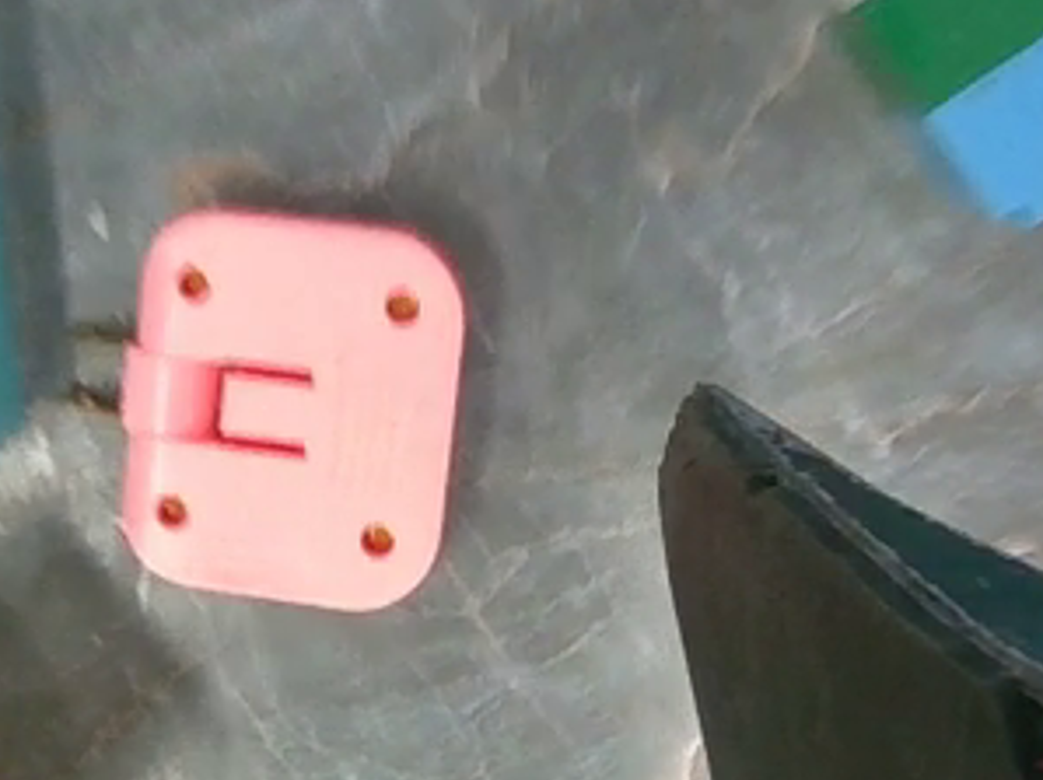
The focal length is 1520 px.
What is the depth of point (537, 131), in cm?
26.4
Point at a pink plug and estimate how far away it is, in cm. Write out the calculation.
Location: (285, 400)
Edges: (269, 599), (307, 219)
Size in pixels = √((307 - 269)² + (599 - 219)²) = 382 px
Actual size ≈ 6.5 cm
Depth = focal length × actual size / size in pixels = 1520 × 6.5 / 382 = 25.9 cm
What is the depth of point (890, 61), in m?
0.224
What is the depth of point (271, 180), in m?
0.272
